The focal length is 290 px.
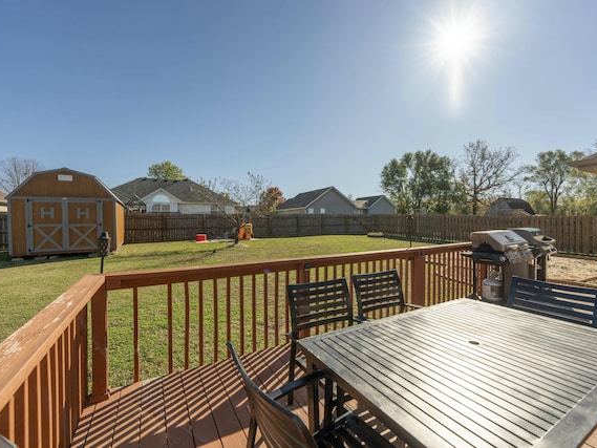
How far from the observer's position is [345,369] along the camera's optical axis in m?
1.34

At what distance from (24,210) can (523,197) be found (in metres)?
39.4

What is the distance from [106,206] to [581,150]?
33680 millimetres

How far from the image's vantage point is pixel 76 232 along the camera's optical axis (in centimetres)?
1104

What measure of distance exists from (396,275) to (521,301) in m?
1.07

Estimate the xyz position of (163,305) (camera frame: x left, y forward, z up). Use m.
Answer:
(2.29, 4.95, -1.39)

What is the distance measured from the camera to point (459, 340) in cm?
165

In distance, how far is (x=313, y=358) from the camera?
4.91ft

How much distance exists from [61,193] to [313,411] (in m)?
13.0

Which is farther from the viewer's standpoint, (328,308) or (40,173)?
(40,173)

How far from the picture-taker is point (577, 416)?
3.27 ft

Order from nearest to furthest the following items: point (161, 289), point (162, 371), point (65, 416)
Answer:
1. point (65, 416)
2. point (162, 371)
3. point (161, 289)

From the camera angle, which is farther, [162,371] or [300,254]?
[300,254]

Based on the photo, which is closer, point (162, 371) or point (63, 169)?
point (162, 371)

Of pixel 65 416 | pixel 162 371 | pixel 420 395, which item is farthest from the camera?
pixel 162 371

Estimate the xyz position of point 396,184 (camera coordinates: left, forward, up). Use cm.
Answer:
(-1100, 3215, 445)

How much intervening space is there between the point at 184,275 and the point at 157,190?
25.3m

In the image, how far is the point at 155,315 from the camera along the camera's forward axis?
453 centimetres

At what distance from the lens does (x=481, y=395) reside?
3.69 ft

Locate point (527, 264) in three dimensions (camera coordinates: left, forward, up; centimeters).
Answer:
(-336, 415, -60)

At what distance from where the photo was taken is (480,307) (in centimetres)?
228

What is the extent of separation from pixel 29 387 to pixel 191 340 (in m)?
2.66

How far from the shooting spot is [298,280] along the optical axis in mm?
3016
